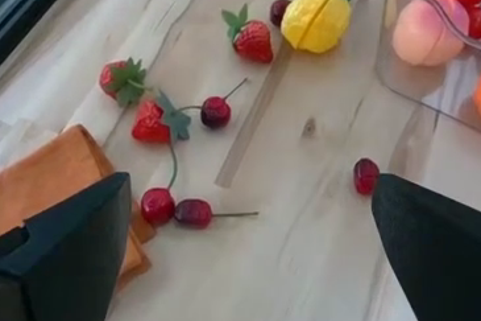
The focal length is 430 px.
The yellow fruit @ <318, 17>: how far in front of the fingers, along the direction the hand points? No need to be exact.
237mm

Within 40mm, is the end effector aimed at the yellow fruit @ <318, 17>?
No

